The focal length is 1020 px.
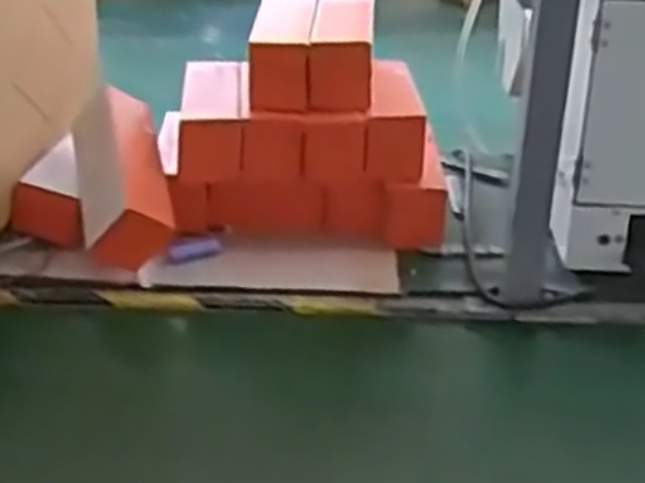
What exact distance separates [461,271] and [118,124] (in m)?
0.35

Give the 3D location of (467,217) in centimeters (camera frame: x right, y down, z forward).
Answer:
(14.7, -2.5, 105.0)

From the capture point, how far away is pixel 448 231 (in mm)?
1025

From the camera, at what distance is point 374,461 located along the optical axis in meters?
0.92

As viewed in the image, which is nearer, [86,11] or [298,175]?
[298,175]

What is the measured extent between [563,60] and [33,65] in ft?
1.76

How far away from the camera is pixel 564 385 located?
89.4 centimetres

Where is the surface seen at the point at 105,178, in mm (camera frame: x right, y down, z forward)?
(-204, -59, 946)

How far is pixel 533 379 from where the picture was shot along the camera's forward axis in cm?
90.0

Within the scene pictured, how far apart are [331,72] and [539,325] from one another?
0.959ft

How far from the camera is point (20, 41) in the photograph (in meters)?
0.98

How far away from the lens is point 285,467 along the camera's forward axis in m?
0.92

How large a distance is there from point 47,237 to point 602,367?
1.691 ft

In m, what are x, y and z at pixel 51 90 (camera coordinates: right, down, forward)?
(-0.297, -0.166, 1.097)

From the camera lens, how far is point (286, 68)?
3.083 ft

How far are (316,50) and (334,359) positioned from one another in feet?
0.93

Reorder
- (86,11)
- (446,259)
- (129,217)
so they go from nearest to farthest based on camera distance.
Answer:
(129,217), (446,259), (86,11)

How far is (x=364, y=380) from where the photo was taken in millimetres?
921

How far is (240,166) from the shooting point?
93.6 cm

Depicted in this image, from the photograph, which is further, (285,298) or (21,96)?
(21,96)

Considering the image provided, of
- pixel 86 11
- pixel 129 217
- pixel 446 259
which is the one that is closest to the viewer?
pixel 129 217

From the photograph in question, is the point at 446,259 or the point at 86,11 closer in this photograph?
the point at 446,259

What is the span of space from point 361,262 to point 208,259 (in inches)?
5.80
